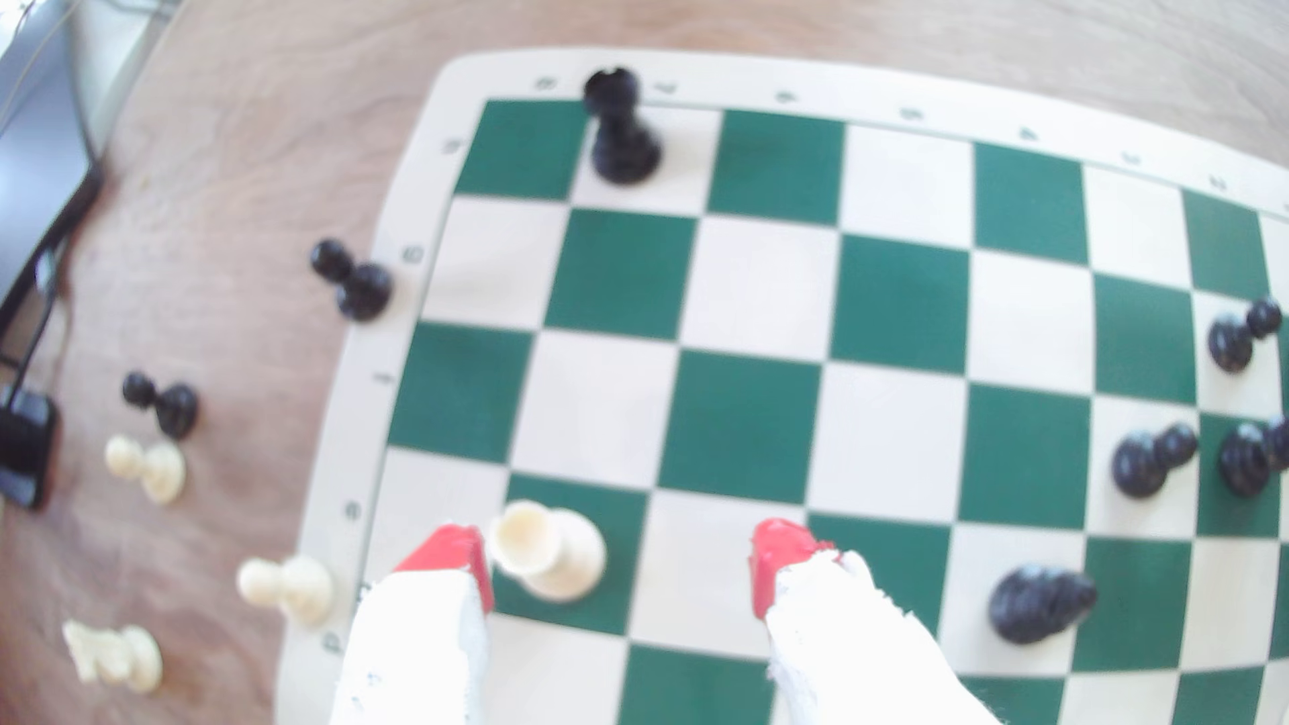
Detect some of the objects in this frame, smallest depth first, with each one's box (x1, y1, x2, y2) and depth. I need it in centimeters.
- black chess pawn: [988, 565, 1098, 644], 15.9 cm
- white chess pawn: [488, 500, 606, 602], 16.7 cm
- black chess pawn: [1218, 415, 1289, 497], 17.1 cm
- black chess pawn: [1112, 423, 1198, 498], 17.6 cm
- white chess pawn: [62, 620, 162, 693], 17.7 cm
- white chess pawn: [237, 555, 334, 626], 18.3 cm
- black chess pawn: [1208, 297, 1282, 373], 18.7 cm
- green and white chessboard: [277, 49, 1289, 725], 20.5 cm
- white chess pawn: [105, 435, 186, 505], 20.7 cm
- black chess pawn: [122, 371, 198, 440], 21.4 cm
- black chess pawn: [310, 238, 393, 322], 21.8 cm
- black chess pawn: [583, 68, 662, 185], 21.8 cm

